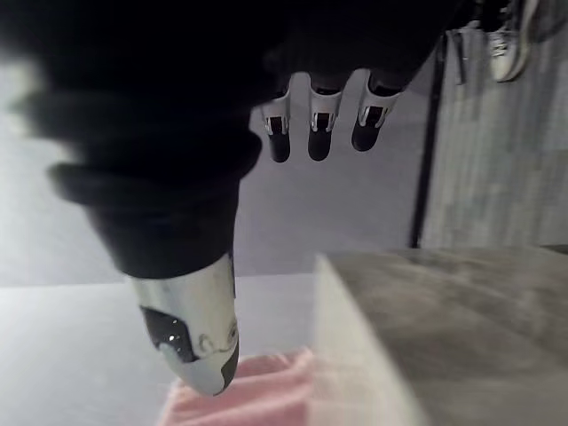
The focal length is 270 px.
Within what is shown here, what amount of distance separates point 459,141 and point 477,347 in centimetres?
128.1

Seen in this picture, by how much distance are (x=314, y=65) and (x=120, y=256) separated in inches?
2.70

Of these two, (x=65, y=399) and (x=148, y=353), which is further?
(x=148, y=353)

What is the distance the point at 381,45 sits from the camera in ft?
0.20

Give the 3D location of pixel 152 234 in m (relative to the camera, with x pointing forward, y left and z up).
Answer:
(0.061, 0.029, -0.003)

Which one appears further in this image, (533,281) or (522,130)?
(522,130)

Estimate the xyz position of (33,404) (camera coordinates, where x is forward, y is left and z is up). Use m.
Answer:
(0.617, 0.581, -0.431)

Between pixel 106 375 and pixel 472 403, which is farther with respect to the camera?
pixel 106 375

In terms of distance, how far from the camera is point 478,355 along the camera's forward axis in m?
0.10

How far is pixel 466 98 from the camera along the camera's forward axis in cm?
105.3

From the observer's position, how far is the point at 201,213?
0.06m

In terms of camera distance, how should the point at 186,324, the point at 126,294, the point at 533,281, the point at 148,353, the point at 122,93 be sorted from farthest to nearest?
the point at 126,294
the point at 148,353
the point at 533,281
the point at 186,324
the point at 122,93

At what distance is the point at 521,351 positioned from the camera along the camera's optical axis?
0.10m

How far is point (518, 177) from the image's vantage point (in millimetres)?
863

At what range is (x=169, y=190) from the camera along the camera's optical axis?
55 mm

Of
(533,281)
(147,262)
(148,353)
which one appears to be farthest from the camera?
(148,353)

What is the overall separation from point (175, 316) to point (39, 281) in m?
1.43

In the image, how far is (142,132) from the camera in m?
0.05

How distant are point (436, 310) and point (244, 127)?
0.424 ft

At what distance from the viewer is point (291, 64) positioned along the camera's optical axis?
6.1 cm

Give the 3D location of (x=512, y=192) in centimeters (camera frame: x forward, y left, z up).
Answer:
(89.0, -78.7, 10.5)

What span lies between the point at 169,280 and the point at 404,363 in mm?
97

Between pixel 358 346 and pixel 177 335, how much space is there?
0.09 meters
